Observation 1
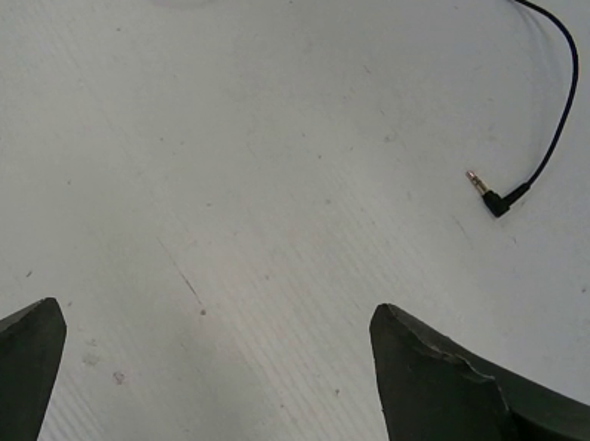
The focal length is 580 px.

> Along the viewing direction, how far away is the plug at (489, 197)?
roughly 308 mm
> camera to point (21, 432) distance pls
roughly 118 mm
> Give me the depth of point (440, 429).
roughly 106 mm
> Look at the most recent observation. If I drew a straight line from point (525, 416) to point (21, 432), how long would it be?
roughly 99 mm
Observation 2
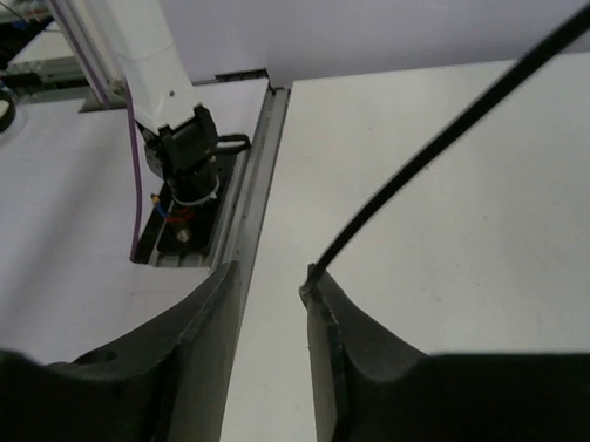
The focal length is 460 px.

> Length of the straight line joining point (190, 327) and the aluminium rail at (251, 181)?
roughly 574 mm
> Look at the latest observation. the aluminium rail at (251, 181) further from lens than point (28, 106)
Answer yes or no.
no
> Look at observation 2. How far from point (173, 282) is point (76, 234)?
roughly 194 mm
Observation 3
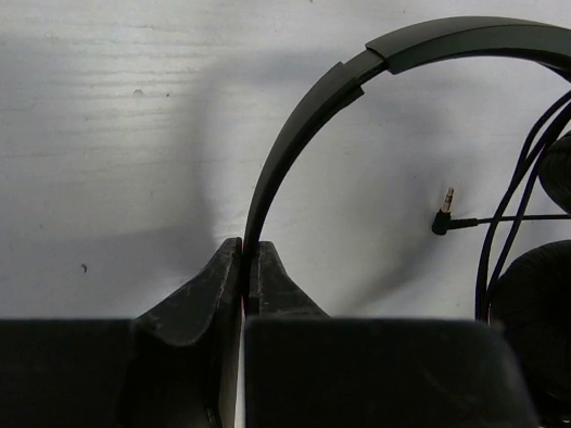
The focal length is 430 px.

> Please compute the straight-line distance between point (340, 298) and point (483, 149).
roughly 119 mm
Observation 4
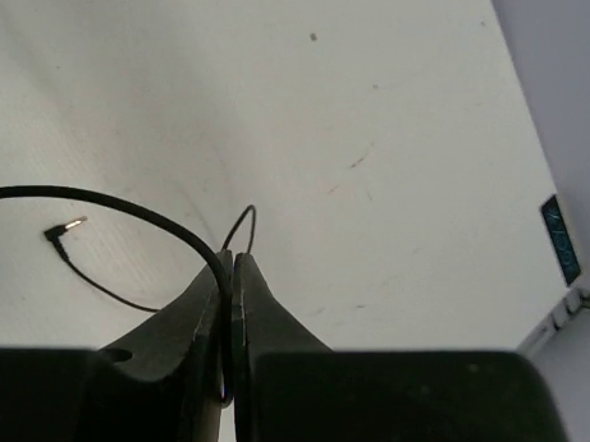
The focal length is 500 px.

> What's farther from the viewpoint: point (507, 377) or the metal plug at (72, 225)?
the metal plug at (72, 225)
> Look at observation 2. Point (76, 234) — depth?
roughly 639 mm
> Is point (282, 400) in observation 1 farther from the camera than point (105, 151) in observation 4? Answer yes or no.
no
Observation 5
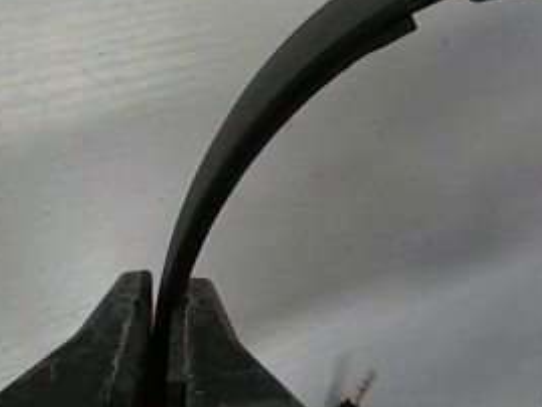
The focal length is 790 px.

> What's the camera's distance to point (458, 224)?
roughly 327 mm
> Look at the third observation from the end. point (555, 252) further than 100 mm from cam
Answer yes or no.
yes
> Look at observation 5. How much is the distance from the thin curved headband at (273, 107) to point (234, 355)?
roughly 36 mm
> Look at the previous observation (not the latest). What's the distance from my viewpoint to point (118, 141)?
roughly 337 mm
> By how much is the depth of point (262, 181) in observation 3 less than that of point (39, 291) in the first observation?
136 mm
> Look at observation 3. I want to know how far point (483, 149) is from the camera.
roughly 244 mm
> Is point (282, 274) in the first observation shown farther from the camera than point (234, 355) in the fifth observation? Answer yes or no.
yes
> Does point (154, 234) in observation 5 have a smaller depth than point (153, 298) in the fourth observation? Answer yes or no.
yes
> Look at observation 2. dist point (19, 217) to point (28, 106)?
roughly 363 mm
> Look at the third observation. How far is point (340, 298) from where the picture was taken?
roughly 212 mm
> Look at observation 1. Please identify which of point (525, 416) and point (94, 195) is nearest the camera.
point (525, 416)
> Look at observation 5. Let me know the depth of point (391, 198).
roughly 312 mm
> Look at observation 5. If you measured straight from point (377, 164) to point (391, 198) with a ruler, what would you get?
roughly 15 mm
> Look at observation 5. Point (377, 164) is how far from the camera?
roughly 309 mm
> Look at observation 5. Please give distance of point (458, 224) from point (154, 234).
roughly 129 mm
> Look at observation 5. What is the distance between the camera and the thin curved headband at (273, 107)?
roughly 114 mm
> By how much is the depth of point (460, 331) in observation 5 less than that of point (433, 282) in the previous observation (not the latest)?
165 mm
